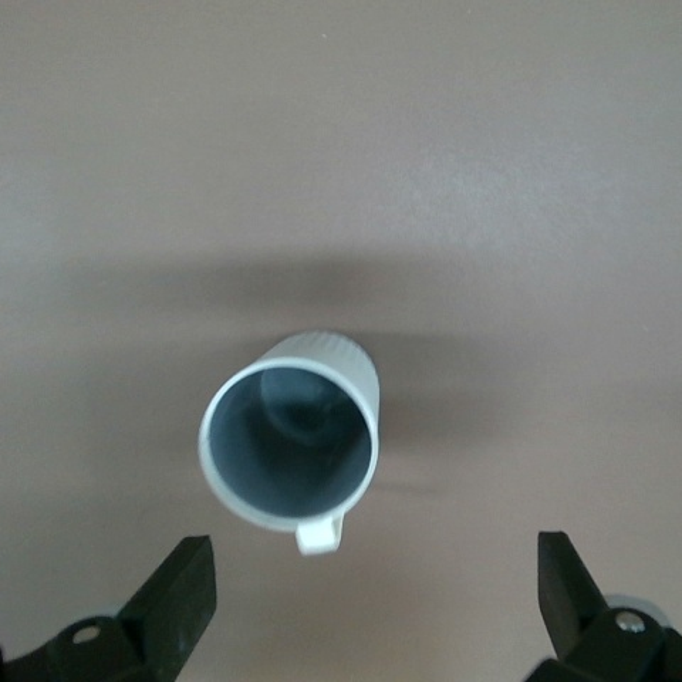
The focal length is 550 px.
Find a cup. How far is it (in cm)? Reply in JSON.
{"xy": [287, 441], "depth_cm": 34.3}
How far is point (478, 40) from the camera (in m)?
0.309
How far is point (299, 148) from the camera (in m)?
0.320
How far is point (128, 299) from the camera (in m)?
0.336
